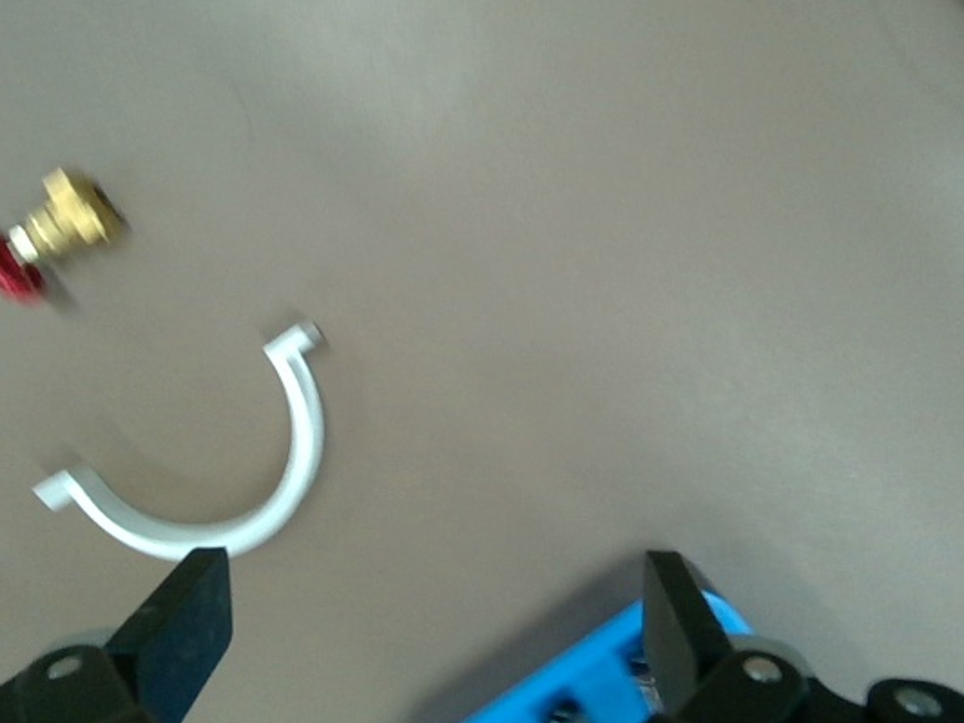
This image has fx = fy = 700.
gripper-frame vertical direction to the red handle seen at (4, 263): up
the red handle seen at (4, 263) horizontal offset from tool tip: 25.7 centimeters to the left
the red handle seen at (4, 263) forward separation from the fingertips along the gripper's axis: 23.3 centimeters
